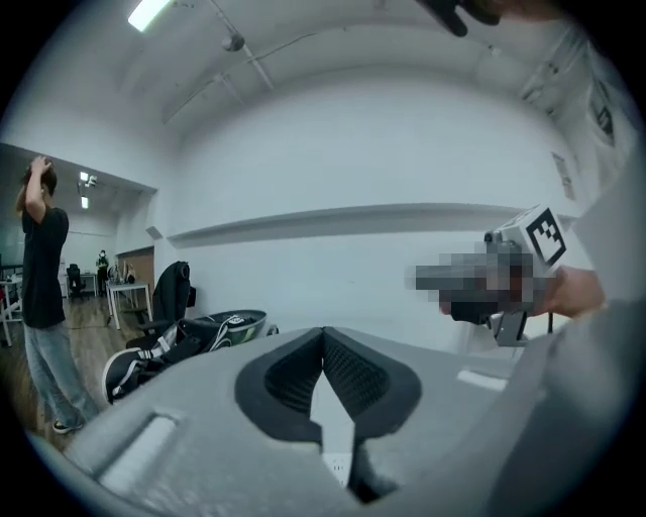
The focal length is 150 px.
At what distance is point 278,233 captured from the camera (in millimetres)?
1271

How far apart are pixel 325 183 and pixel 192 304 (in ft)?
6.460

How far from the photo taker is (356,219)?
3.584 ft

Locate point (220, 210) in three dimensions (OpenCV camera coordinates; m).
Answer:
(-0.978, -0.440, 1.277)

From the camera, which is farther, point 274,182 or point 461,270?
point 274,182

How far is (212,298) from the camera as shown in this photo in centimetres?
148.2

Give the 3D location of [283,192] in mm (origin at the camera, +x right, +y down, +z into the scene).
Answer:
(-296, -486, 1089)

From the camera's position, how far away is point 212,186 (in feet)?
4.356

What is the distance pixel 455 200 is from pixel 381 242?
1.944 feet

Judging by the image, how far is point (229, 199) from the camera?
4.089 feet

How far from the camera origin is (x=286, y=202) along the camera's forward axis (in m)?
1.082

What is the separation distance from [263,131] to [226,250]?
1249mm

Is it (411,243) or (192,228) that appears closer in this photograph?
(411,243)

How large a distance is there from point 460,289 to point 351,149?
1147mm

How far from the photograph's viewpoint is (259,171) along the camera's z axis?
1156mm

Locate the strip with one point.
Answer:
(335,468)

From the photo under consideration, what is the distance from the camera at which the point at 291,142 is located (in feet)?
3.539
